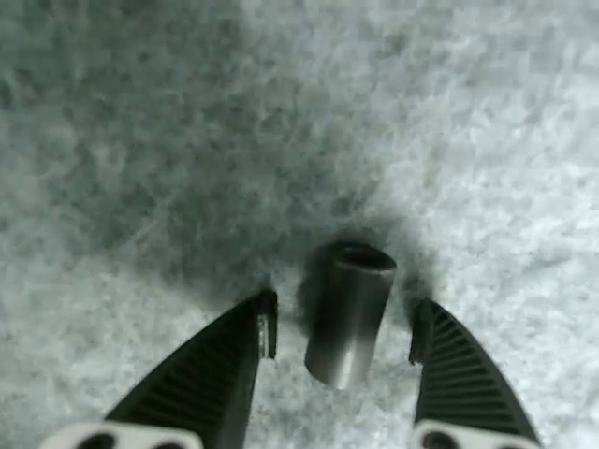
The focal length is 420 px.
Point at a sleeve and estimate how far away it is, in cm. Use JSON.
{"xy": [348, 313], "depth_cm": 10.1}
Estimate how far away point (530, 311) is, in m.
0.115
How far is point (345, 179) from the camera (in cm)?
10.2
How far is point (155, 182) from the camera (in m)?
0.105
